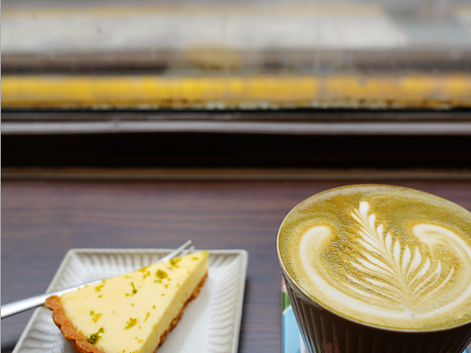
* **the lemon tart slice z-depth (centimetres):** 31.4
* **farther from camera (the coffee cup rim vs the frothed milk foam):** frothed milk foam
* **farther of the surface at (335, 294) and the surface at (120, 239):** surface at (120, 239)
